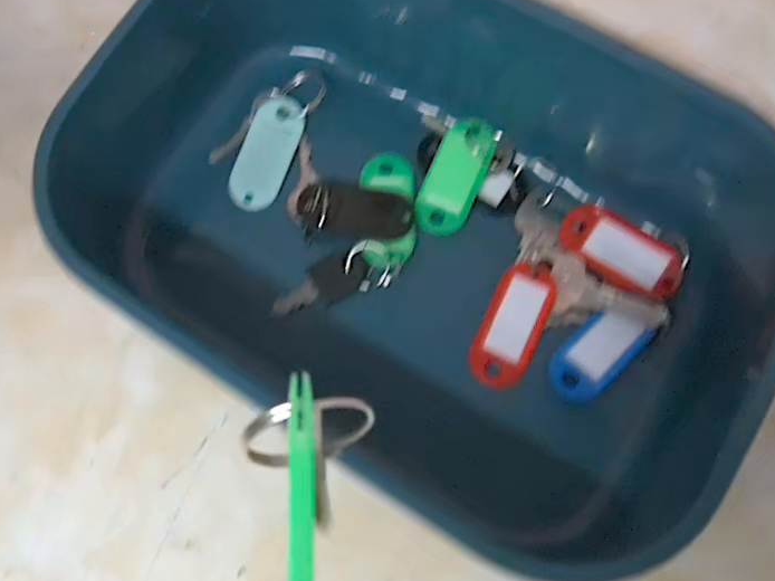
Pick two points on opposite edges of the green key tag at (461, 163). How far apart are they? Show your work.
True span: about 5.0 cm
Edges: (428, 233), (482, 121)
Apparent span = sqrt((482 - 428)^2 + (233 - 121)^2) = 124 px
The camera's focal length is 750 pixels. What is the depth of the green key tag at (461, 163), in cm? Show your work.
Distance = focal length * true span / apparent span = 750 * 5.0 / 124 = 30.2 cm
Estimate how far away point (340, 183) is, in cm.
31.9
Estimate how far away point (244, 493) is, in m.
0.29
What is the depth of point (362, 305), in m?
0.30
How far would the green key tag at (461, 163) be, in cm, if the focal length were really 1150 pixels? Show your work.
Distance = focal length * true span / apparent span = 1150 * 5.0 / 124 = 46.4 cm
